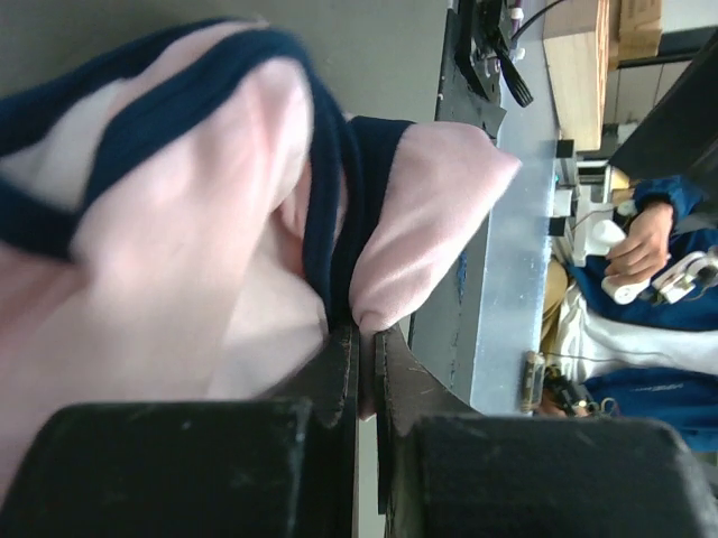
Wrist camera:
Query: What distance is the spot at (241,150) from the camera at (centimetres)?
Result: 8.5
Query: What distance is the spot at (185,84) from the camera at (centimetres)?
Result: 8.0
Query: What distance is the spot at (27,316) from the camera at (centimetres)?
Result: 6.7
